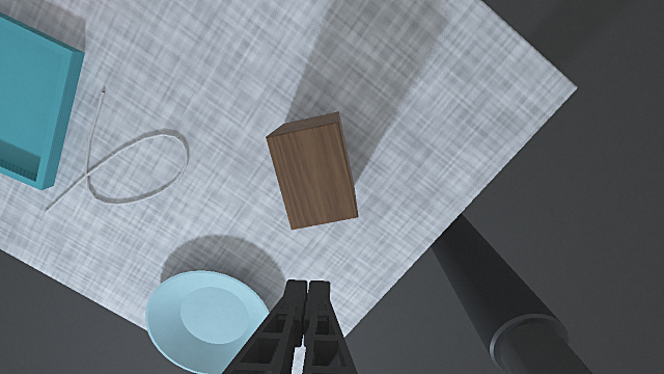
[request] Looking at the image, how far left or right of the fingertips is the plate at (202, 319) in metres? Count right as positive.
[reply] -0.153
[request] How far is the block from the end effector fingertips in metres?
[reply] 0.139
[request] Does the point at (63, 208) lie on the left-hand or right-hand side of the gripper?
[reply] left
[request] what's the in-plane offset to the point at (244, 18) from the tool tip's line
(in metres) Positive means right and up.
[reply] -0.077, 0.128
